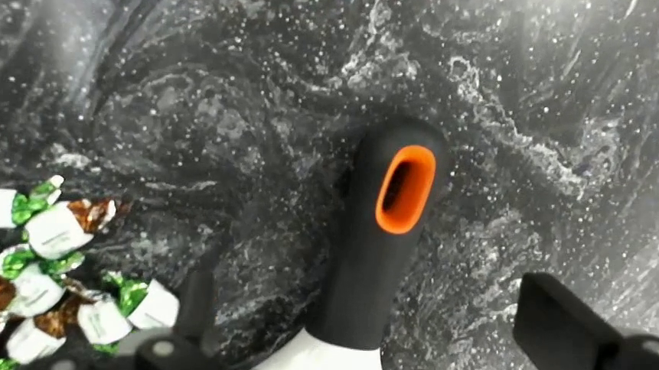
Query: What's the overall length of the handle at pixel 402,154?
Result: 97 mm
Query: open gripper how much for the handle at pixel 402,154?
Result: 30 mm
